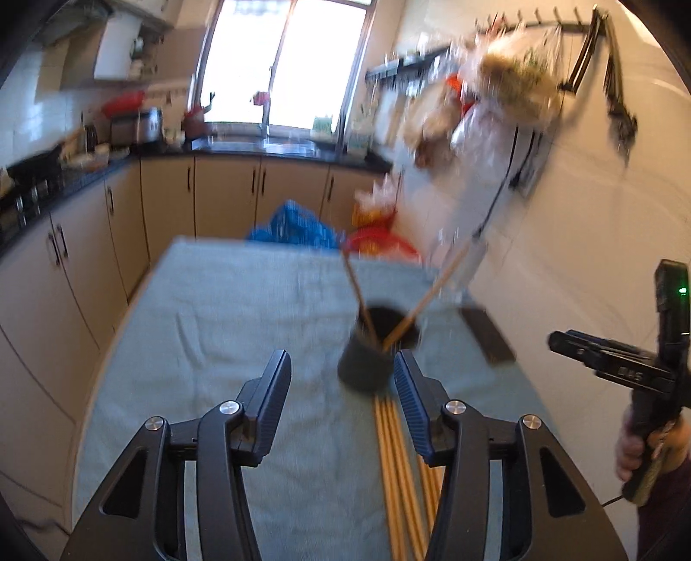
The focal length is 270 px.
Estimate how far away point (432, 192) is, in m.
1.006
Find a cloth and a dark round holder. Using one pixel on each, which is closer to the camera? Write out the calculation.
Cloth: pixel (217, 306), depth ≈ 39.3 cm
Dark round holder: pixel (366, 369), depth ≈ 30.4 cm
Comparison: 30.4 < 39.3
Closer: dark round holder
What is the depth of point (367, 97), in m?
1.476
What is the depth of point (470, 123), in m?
0.573
